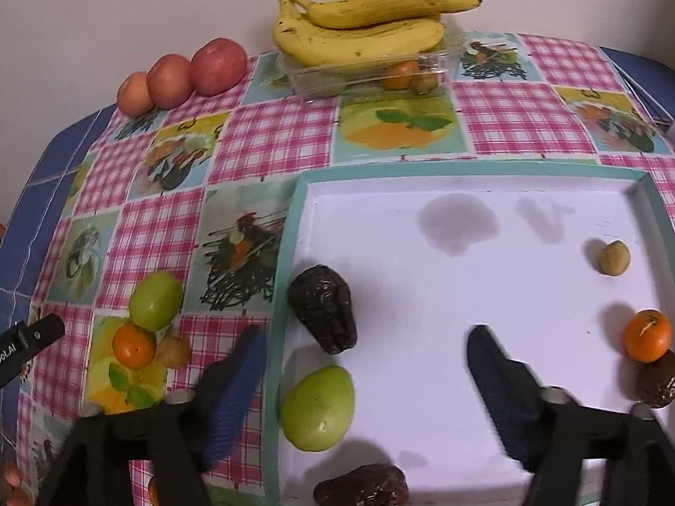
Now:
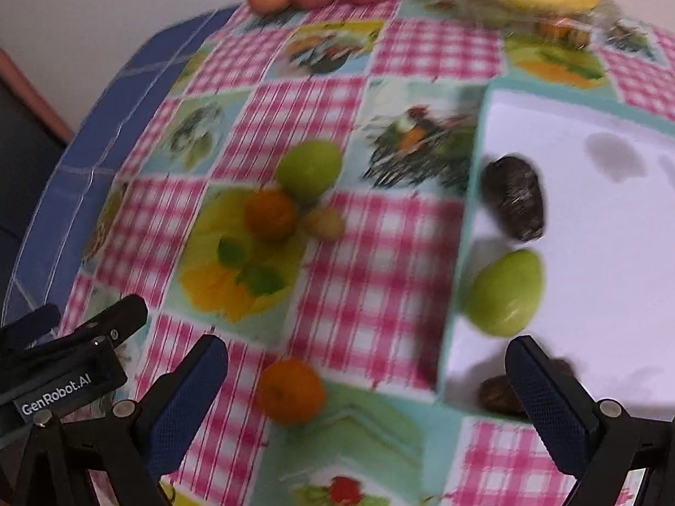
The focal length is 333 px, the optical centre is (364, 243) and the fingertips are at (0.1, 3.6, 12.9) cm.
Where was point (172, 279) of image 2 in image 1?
[83, 400]
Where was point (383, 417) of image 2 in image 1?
out of view
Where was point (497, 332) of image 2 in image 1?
[308, 447]
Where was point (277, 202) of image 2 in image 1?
[132, 337]
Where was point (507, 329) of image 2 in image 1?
[318, 443]
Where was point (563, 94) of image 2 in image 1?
[385, 170]
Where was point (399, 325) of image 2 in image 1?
[244, 438]
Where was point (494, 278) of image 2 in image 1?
[294, 400]
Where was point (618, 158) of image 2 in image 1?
[460, 223]
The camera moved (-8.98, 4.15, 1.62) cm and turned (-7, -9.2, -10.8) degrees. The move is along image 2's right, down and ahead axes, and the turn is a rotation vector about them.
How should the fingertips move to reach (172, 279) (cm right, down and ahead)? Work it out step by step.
In image 1: (83, 400)
Lens distortion: too large to triangulate
Depth ~ 24.0 cm
Right of the camera ~ -15.7 cm
Down from the camera ~ 3.0 cm
Offset = (right, down, depth) - fingertips = (-15.7, 3.0, 24.0) - (0.1, 3.6, 12.9) = (-15.8, -0.6, 11.1) cm
Between the fingers? no
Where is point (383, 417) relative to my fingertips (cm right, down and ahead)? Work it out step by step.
In image 1: out of view, so can't triangulate
Depth ~ 17.3 cm
Right of the camera ~ 1.1 cm
Down from the camera ~ 10.0 cm
Offset = (right, down, depth) - fingertips = (1.1, 10.0, 17.3) - (0.1, 3.6, 12.9) = (1.0, 6.4, 4.4) cm
Between the fingers? no
